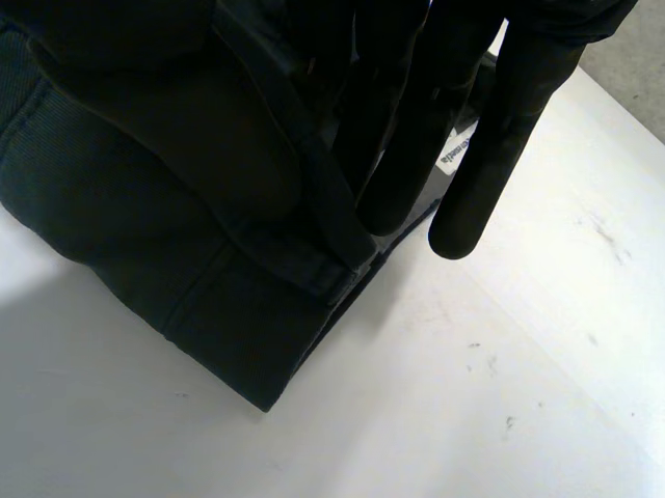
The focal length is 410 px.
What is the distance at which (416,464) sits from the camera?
0.478 ft

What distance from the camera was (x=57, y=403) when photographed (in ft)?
0.360

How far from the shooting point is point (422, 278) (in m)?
0.197

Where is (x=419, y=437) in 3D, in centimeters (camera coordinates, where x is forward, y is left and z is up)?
(15.2, -3.4, -7.2)

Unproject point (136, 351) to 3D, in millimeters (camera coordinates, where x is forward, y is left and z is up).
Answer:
(125, 59, -33)

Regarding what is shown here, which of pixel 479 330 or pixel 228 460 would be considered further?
pixel 479 330

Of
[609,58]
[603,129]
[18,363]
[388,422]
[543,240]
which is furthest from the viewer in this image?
[609,58]

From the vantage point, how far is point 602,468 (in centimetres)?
18.5

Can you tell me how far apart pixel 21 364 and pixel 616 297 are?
1.043 feet

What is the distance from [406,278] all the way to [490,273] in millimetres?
60

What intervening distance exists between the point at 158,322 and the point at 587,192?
349 millimetres

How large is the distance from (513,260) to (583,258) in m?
0.075

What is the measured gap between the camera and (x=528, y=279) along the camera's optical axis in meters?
0.235

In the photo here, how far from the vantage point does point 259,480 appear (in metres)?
0.121

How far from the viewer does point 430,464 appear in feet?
0.486

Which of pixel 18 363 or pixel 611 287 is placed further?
pixel 611 287

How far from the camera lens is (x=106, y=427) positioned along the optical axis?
0.112 metres

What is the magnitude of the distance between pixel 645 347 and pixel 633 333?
1.1cm

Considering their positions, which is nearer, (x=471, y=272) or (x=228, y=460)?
(x=228, y=460)

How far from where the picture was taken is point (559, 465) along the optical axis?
175 mm

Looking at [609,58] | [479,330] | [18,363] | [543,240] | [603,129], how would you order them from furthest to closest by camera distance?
[609,58]
[603,129]
[543,240]
[479,330]
[18,363]

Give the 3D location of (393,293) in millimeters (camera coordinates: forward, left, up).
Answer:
(183, -29, -21)

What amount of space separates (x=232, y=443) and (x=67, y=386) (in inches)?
1.95
